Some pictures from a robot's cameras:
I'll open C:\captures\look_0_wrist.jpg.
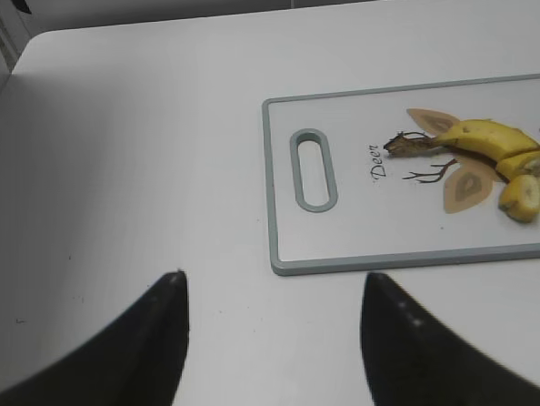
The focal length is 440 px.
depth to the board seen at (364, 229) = 15.8 inches
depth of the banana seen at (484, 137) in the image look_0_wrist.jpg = 16.7 inches
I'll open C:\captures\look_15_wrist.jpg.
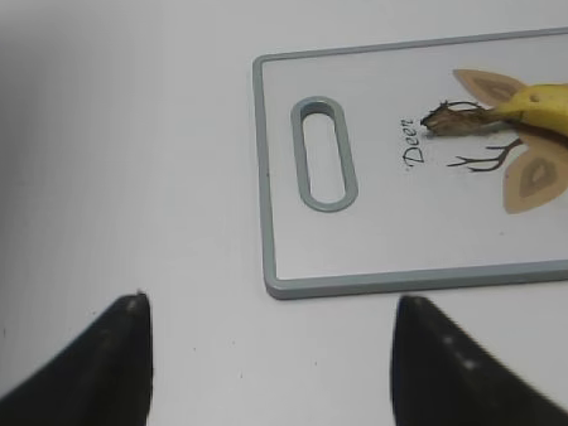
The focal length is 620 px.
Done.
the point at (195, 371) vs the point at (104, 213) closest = the point at (195, 371)
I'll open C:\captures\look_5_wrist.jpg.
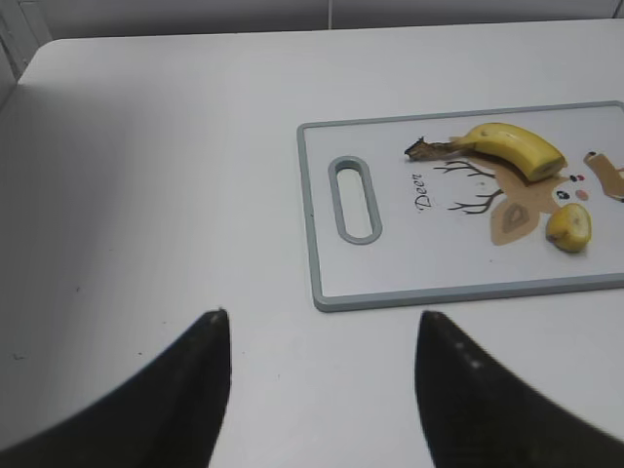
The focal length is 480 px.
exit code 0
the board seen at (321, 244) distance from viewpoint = 16.3 inches
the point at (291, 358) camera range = 13.9 inches
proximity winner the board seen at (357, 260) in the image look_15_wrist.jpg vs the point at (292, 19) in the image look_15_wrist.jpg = the board seen at (357, 260) in the image look_15_wrist.jpg
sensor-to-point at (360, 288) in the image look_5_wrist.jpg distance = 15.2 inches
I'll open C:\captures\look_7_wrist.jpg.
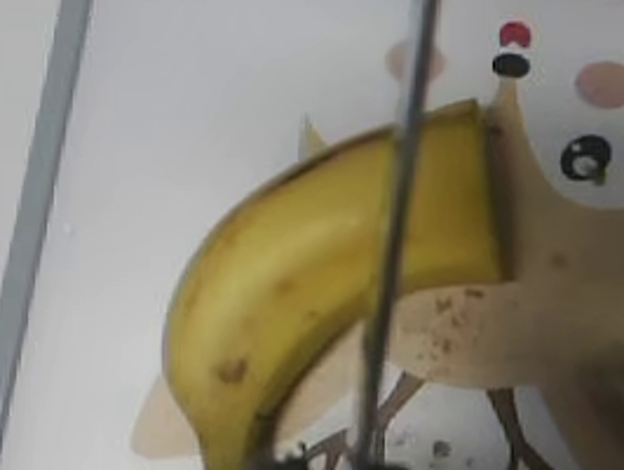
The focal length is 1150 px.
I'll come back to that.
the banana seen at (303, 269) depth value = 9.2 inches
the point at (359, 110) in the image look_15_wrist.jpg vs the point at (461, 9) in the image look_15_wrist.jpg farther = the point at (461, 9) in the image look_15_wrist.jpg
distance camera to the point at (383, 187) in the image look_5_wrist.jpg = 18.0 inches
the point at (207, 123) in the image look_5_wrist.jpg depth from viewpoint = 20.7 inches
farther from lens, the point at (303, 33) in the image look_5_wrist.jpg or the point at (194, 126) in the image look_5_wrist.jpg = the point at (303, 33) in the image look_5_wrist.jpg
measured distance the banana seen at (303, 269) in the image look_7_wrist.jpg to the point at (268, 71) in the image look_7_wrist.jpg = 2.3 inches
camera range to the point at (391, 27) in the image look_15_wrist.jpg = 21.2 inches
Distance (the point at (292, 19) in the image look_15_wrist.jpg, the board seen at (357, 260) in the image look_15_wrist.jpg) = 10.3 inches
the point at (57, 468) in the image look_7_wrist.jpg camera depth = 10.5 inches
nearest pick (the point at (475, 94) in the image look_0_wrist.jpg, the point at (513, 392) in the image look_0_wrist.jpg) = the point at (513, 392) in the image look_0_wrist.jpg
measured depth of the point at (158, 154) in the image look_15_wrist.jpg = 18.2 inches
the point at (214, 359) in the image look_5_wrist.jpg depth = 4.0 inches
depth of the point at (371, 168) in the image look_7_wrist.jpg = 9.2 inches
